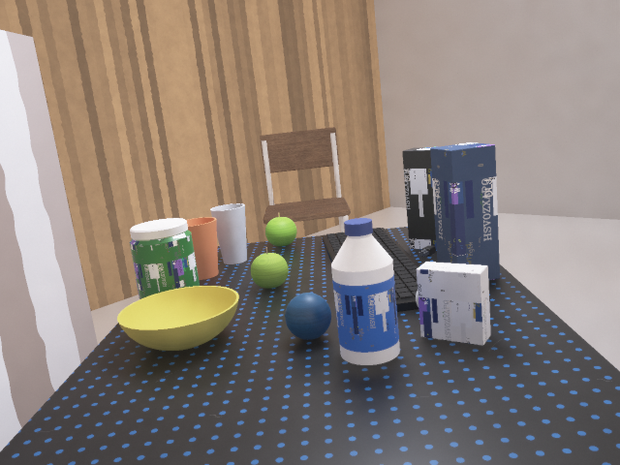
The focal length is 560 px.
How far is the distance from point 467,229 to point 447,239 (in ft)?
0.129

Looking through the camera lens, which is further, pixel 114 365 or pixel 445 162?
pixel 445 162

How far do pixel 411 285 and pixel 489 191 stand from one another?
0.173 metres

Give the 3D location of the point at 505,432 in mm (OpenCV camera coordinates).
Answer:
(160, 164, 460)

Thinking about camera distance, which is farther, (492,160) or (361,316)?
(492,160)

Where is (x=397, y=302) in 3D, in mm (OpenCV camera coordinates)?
(115, 92, 736)

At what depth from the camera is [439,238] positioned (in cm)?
84.9

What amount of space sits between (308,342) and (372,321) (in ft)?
0.383

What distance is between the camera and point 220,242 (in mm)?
1059

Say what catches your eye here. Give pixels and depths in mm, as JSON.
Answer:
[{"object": "cup", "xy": [204, 245], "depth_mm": 969}, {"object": "bowl", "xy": [177, 314], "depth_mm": 777}, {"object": "box", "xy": [466, 205], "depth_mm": 786}]

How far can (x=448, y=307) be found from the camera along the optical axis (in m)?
0.627

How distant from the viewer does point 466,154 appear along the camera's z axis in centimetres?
77.1

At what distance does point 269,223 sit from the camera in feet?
3.739

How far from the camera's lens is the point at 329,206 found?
290.3 centimetres

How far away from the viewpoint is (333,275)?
0.604 m

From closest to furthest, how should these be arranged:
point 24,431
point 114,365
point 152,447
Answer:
1. point 152,447
2. point 24,431
3. point 114,365

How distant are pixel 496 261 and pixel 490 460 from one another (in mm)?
430

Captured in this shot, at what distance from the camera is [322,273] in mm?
942
